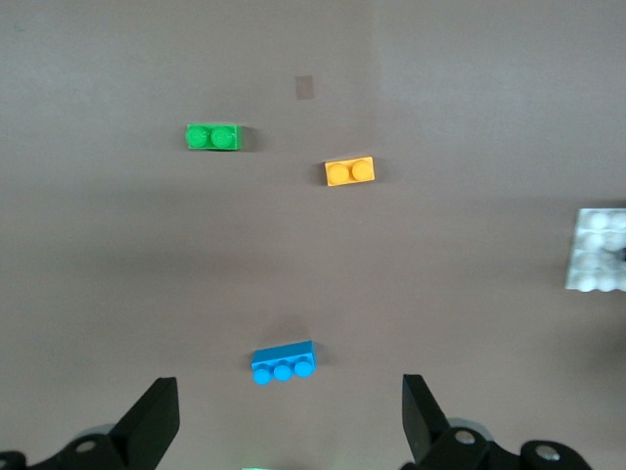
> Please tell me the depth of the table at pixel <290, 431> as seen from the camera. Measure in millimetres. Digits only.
651
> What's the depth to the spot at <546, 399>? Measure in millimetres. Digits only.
637
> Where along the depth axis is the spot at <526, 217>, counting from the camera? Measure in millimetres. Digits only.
555
